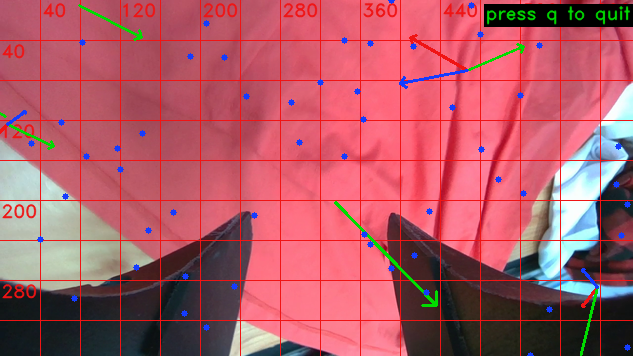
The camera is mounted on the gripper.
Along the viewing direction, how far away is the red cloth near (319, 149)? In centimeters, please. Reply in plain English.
The camera is 25.9 cm from the red cloth near (319, 149).
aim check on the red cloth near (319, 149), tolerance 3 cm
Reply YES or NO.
NO
